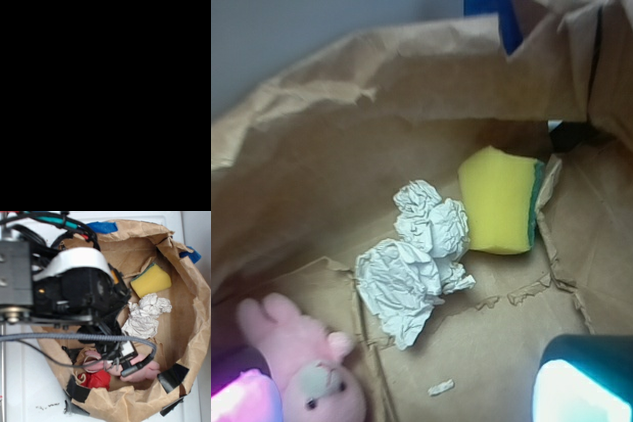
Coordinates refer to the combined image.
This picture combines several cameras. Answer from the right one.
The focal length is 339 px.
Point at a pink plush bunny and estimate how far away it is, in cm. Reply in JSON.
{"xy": [320, 394], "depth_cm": 14.0}
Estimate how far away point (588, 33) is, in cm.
10.6
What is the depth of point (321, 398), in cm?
14.0
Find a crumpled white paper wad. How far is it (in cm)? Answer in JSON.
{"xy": [415, 258], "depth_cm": 14.1}
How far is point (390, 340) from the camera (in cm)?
17.9
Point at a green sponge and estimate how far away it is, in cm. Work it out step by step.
Pixel: (497, 200)
Endpoints: (489, 251), (503, 152)
Apparent size = sqrt((503 - 489)^2 + (251 - 152)^2) = 100 px
Actual size ≈ 5.1 cm
Depth = focal length * actual size / apparent size = 339 * 5.1 / 100 = 17.3 cm
